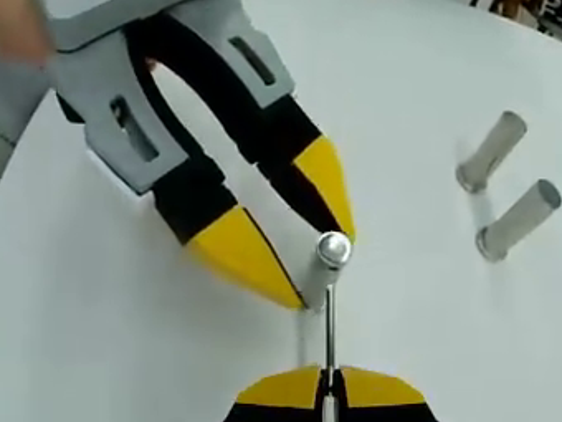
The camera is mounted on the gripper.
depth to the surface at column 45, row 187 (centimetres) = 20.4
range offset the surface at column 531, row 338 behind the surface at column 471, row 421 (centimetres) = 2.5
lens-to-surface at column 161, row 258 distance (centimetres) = 18.6
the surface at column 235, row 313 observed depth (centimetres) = 17.3
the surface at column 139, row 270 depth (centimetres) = 18.1
